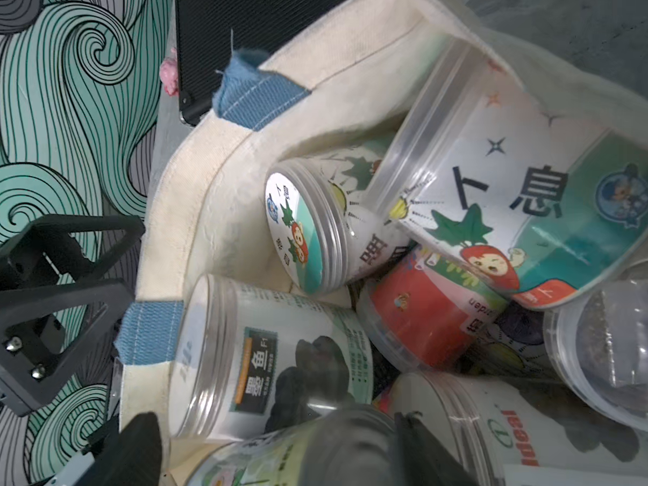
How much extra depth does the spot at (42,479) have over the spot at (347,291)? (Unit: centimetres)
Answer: 35.5
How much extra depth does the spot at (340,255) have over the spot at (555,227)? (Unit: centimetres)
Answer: 6.6
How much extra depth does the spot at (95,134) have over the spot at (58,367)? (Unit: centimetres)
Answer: 38.5
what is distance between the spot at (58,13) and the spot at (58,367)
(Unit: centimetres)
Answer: 56.5
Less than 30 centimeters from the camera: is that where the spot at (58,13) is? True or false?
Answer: False.
